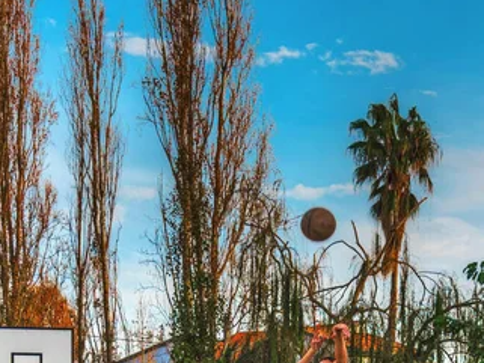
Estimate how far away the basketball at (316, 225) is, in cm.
960.9
